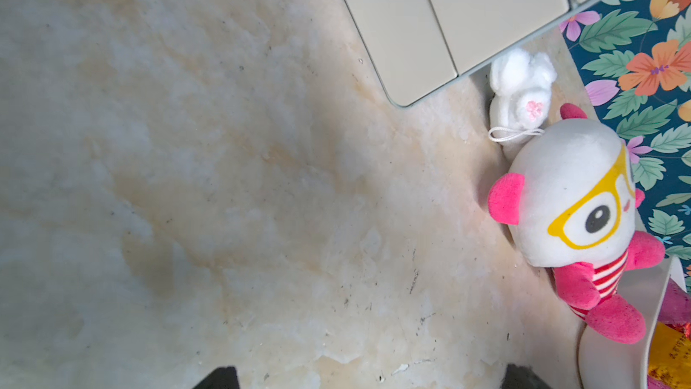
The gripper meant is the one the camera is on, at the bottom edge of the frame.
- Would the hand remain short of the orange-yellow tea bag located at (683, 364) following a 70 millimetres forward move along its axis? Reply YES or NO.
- YES
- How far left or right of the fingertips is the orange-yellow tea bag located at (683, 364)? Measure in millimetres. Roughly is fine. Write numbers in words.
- three hundred ten millimetres to the right
